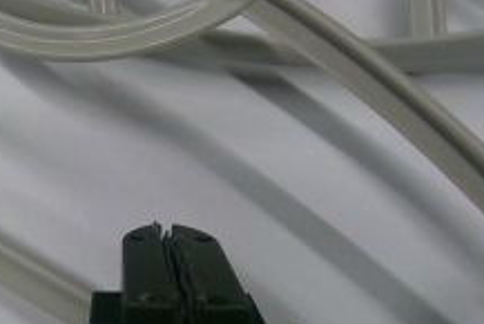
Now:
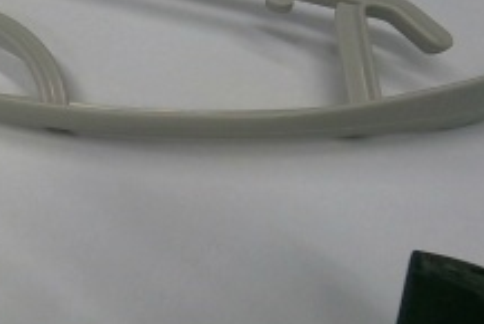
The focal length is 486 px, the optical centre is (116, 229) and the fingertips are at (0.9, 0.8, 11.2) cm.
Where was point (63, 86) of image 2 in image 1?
out of view
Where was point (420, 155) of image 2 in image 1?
[475, 98]
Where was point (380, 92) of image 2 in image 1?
[445, 27]
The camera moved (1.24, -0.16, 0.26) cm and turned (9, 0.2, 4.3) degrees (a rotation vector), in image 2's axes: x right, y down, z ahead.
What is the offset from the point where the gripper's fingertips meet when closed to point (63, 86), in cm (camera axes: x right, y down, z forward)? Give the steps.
Match in image 1: out of view, so can't triangulate
Estimated depth ~ 17.2 cm
Right of the camera = (x - centre x) * depth / focal length = (63 - 116) * 17.2 / 486 = -1.9 cm
Down from the camera = (y - centre y) * depth / focal length = (86 - 229) * 17.2 / 486 = -5.1 cm
Offset = (right, down, depth) - fingertips = (-1.9, -5.1, 17.2) - (0.9, 0.8, 11.2) = (-2.8, -5.9, 6.0) cm
Between the fingers? no
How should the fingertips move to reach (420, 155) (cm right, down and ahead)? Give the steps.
Match in image 1: (475, 98)
Lens distortion: small
Without the rotation = (475, 98) rotated by (-9, -0.2, -4.3) degrees = (453, 152)
Disparity in x = 453 - 420 = 33 px
Pixels from centre = 453 - 116 = 337 px
Depth = (focal length * move right - pixels from centre * move ahead) / disparity = (486 * 1.24 - 337 * 0.26) / 33 = (602.64 - 87.62) / 33 = 515.02 / 33 = 15.6 cm
Right of the camera = (x - centre x) * depth / focal length = (420 - 116) * 15.6 / 486 = 9.8 cm
Down from the camera = (y - centre y) * depth / focal length = (155 - 229) * 15.6 / 486 = -2.4 cm
Offset = (right, down, depth) - fingertips = (9.8, -2.4, 15.6) - (0.9, 0.8, 11.2) = (8.9, -3.2, 4.4) cm
Between the fingers? no
